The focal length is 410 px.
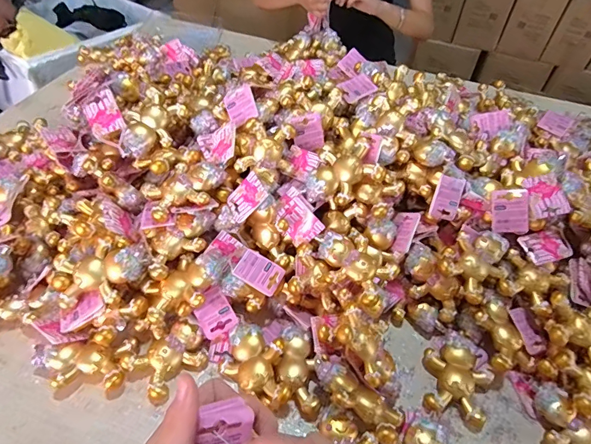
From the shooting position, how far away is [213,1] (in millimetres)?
1995

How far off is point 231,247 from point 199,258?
53 mm

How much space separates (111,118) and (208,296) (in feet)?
0.968

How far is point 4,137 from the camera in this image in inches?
30.48

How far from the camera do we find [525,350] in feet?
1.736

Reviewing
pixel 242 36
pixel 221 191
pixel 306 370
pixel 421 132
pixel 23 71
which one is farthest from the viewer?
pixel 242 36

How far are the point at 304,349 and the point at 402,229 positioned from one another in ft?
0.701

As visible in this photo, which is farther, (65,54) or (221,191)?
(65,54)

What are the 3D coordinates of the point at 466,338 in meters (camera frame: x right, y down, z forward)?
(0.231, 0.157, 0.550)

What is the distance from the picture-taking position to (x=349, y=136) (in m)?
0.619

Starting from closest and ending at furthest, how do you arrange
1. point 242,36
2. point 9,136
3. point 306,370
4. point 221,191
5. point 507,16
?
point 306,370 → point 221,191 → point 9,136 → point 242,36 → point 507,16

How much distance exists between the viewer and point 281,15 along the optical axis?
213.4 cm

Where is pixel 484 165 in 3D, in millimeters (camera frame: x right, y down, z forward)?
(294, -87, 630)

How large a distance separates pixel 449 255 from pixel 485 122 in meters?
0.248

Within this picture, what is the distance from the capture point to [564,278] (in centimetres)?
55.6

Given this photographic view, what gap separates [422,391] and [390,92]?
466 mm

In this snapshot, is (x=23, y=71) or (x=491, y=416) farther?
(x=23, y=71)

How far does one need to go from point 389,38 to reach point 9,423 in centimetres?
139.9

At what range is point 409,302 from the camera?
0.585 metres

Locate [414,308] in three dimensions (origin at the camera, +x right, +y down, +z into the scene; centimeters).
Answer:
(17.1, 12.3, 58.0)

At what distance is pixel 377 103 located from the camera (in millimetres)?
608

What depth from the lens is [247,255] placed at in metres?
0.548

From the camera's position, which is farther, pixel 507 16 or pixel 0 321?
pixel 507 16
